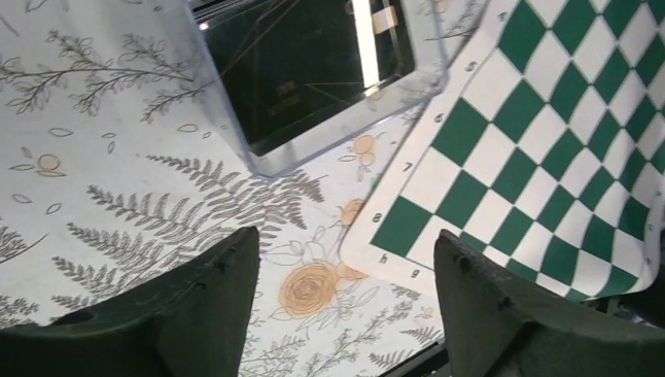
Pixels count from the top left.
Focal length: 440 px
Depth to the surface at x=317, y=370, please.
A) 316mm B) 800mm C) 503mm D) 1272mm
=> A)
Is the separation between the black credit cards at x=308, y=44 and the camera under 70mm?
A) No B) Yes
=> A)
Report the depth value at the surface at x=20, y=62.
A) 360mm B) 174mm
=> B)
